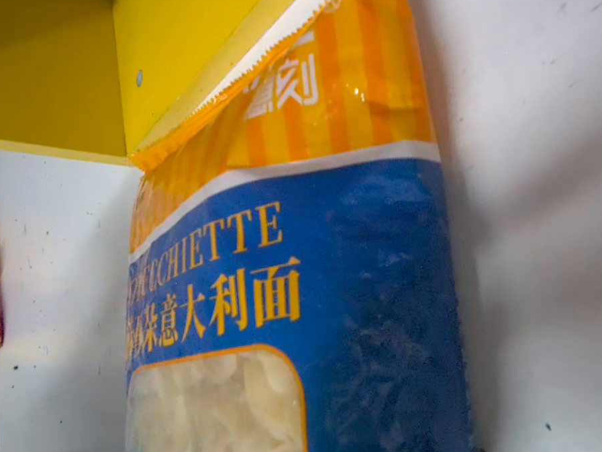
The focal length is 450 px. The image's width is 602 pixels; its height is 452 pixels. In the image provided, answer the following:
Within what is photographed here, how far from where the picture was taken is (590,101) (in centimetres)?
10.2

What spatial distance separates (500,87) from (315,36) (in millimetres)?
58

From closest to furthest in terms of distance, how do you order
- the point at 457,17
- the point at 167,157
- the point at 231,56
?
the point at 457,17, the point at 167,157, the point at 231,56

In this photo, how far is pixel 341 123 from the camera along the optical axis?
0.13 metres

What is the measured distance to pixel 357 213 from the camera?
12.4 cm

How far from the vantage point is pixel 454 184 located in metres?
0.14

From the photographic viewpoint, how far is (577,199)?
0.10 metres

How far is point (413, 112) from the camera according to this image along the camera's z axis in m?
0.13

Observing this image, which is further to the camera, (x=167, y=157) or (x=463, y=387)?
(x=167, y=157)

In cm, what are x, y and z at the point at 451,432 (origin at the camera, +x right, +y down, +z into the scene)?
(3.9, 5.0, 11.0)

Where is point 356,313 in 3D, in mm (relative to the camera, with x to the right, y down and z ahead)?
(15, 21, 117)

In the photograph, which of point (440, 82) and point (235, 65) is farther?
point (235, 65)

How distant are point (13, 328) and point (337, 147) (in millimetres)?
647

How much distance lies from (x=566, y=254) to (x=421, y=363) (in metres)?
0.05

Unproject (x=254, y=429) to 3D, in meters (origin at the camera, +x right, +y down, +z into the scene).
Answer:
(-0.011, 0.052, 0.128)

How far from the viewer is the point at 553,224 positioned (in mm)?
109

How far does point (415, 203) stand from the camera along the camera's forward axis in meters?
0.12

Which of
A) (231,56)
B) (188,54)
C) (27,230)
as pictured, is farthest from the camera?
(27,230)

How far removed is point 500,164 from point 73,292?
16.76 inches

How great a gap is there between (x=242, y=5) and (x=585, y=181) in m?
0.17

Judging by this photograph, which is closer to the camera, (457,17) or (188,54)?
(457,17)

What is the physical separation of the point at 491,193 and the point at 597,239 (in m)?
0.03

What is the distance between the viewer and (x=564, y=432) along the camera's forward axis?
0.10 meters
